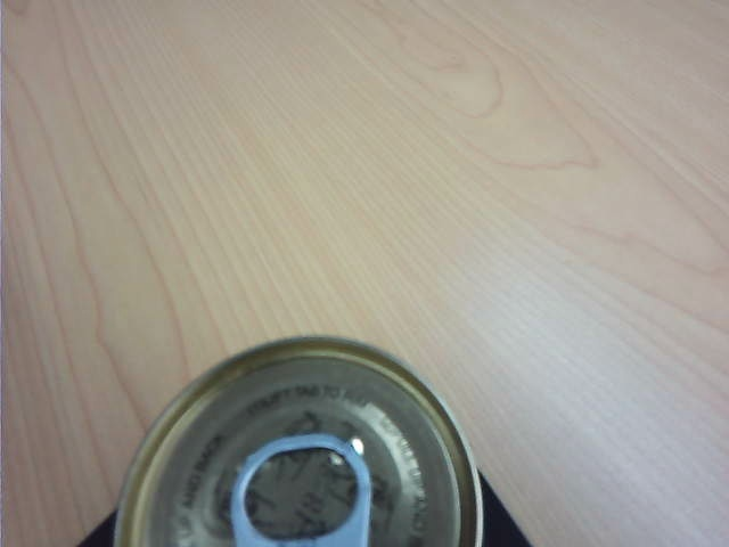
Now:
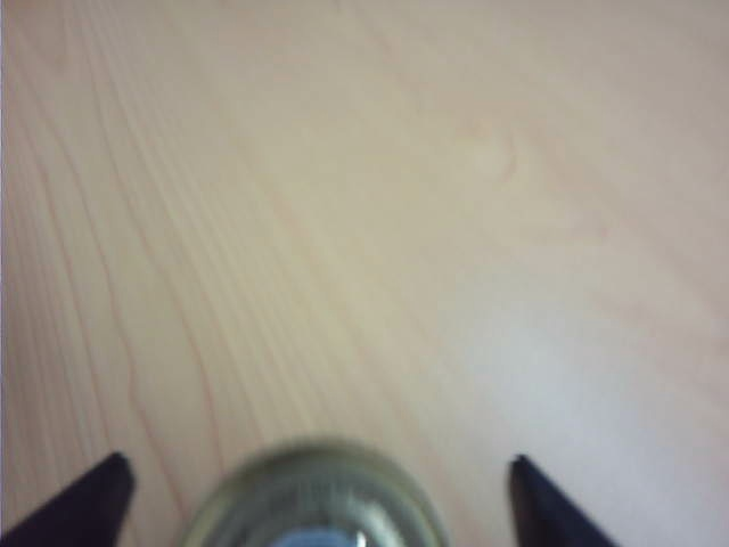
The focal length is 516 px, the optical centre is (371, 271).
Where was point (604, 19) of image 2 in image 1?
out of view
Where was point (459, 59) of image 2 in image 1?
out of view
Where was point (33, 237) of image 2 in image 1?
out of view
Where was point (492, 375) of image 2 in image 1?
[474, 307]
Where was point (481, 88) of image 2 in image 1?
[468, 22]
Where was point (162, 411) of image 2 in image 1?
[130, 349]
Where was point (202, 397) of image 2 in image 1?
[172, 334]
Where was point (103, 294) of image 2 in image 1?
[69, 235]
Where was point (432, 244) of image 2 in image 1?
[414, 179]
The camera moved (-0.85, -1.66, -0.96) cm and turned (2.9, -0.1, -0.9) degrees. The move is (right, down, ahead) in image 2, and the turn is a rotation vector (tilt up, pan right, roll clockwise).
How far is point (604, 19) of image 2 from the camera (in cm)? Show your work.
Match in image 1: out of view, so can't triangulate
Depth by eye: about 38.2 cm
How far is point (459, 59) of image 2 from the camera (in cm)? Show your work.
Match in image 1: out of view, so can't triangulate
Depth by eye: about 35.3 cm
